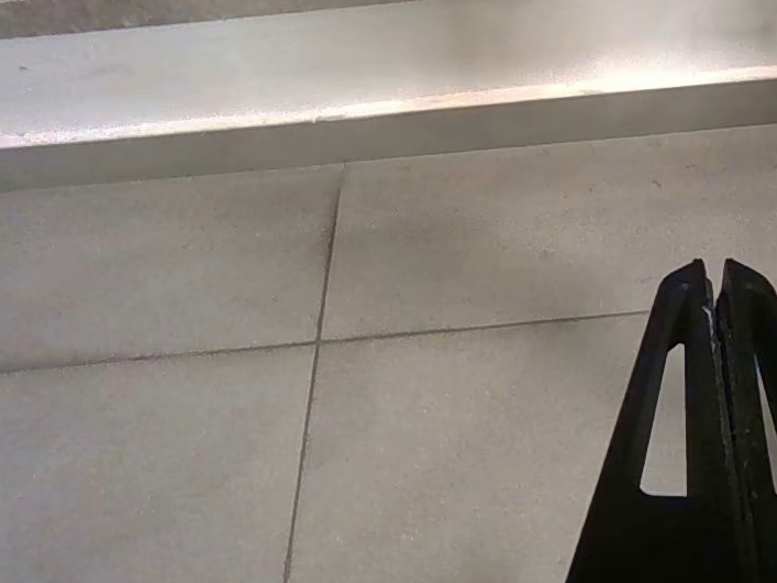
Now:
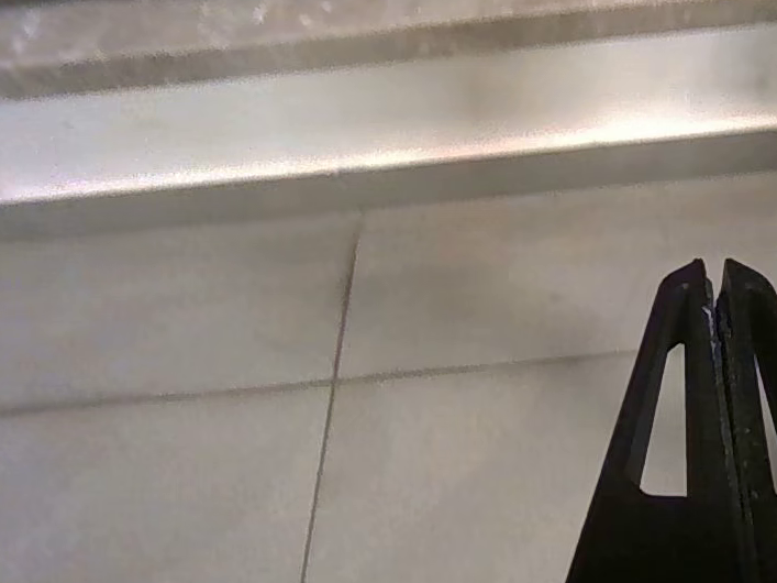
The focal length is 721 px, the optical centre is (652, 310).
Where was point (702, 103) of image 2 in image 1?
[703, 51]
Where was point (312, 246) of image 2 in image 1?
[292, 200]
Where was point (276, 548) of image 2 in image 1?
[262, 513]
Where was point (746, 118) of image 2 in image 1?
[749, 67]
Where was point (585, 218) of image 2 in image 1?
[577, 171]
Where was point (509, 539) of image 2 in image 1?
[500, 505]
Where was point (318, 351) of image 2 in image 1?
[300, 310]
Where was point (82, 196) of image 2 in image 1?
[45, 145]
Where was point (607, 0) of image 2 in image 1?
out of view
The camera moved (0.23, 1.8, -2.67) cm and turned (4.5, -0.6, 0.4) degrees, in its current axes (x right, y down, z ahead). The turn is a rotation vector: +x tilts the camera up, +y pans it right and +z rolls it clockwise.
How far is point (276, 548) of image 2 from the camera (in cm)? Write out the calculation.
Match in image 1: (262, 513)
Lens distortion: small
Corrected for the turn = (262, 513) rotated by (-4.5, 0.6, -0.4) degrees = (263, 577)
Shift in y = 577 - 548 = 29 px
Pixels from centre = 577 - 310 = 267 px
Depth = (focal length · move down - pixels from centre · move ahead) / shift = (721 · 1.8 - 267 · (-2.67)) / 29 = (1297.8 - (-712.89)) / 29 = 2010.69 / 29 = 69.3 cm
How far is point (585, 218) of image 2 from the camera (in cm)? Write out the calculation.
Match in image 1: (577, 171)
Lens distortion: small
Corrected for the turn = (577, 171) rotated by (-4.5, 0.6, -0.4) degrees = (585, 230)
Shift in y = 230 - 218 = 12 px
Pixels from centre = 230 - 310 = -80 px
Depth = (focal length · move down - pixels from centre · move ahead) / shift = (721 · 1.8 - (-80) · (-2.67)) / 12 = (1297.8 - 213.6) / 12 = 1084.2 / 12 = 90.4 cm
